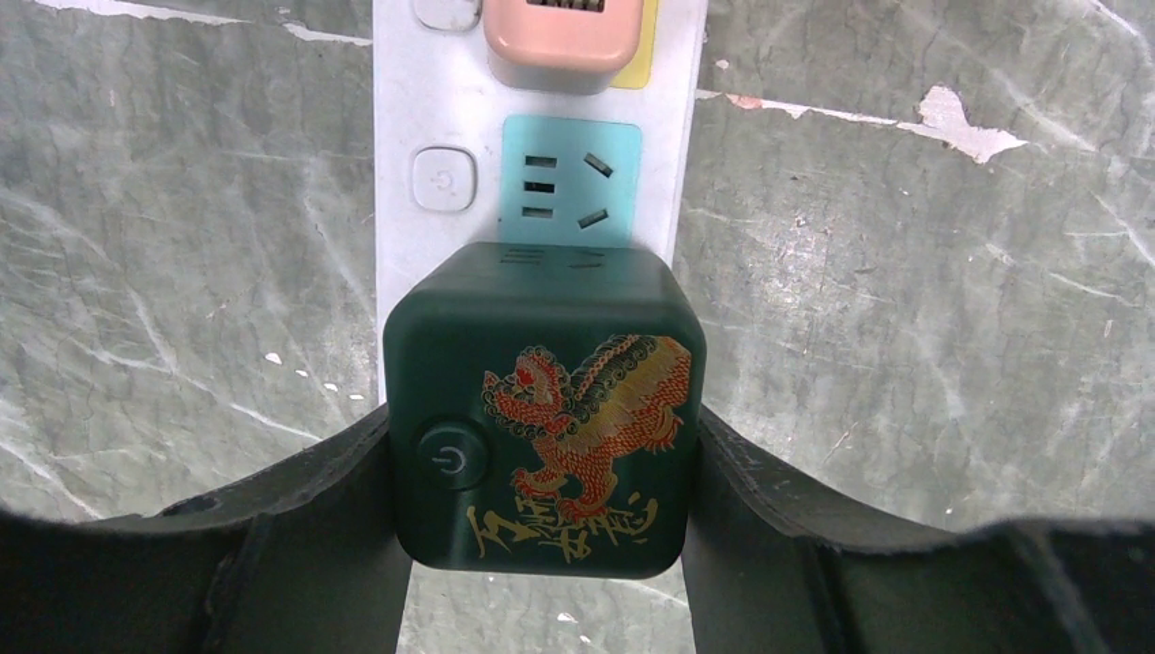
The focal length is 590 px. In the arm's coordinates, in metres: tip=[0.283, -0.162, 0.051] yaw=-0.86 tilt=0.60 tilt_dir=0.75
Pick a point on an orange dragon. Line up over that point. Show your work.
Orange dragon: at (591, 414)
Going straight down, the gripper lands at: (551, 399)
Offset right in the picture: about 0.010 m
Offset up in the picture: about 0.016 m, ignoring height (the point only appears below the landing spot because of the viewpoint)
Picture right, in the arm's axes = (cos(yaw), sin(yaw)) = (cos(-0.86), sin(-0.86)) = (0.652, -0.758)
Picture up, in the arm's axes = (-sin(yaw), cos(yaw)) = (0.758, 0.652)
Move = offset right * picture right + offset up * picture up = 0.010 * (0.652, -0.758) + 0.016 * (0.758, 0.652) = (0.019, 0.003) m
Target = tip + move = (0.283, -0.162) + (0.019, 0.003) = (0.302, -0.159) m
Distance to move = sqrt(0.019^2 + 0.003^2) = 0.019 m
Lined up before the move (within 0.02 m)? 0.019 < 0.02, so yes
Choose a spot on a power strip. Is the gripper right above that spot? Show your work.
Power strip: at (443, 102)
Going straight down, the gripper lands at: (551, 399)
Offset right in the picture: about -0.027 m
Offset up in the picture: about 0.071 m
Picture right, in the arm's axes = (cos(yaw), sin(yaw)) = (cos(-0.86), sin(-0.86)) = (0.652, -0.758)
Picture up, in the arm's axes = (-sin(yaw), cos(yaw)) = (0.758, 0.652)
Move = offset right * picture right + offset up * picture up = -0.027 * (0.652, -0.758) + 0.071 * (0.758, 0.652) = (0.036, 0.067) m
Target = tip + move = (0.283, -0.162) + (0.036, 0.067) = (0.319, -0.095) m
Distance to move = sqrt(0.036^2 + 0.067^2) = 0.076 m
Lined up (within 0.02 m)? 0.076 >= 0.02, so no
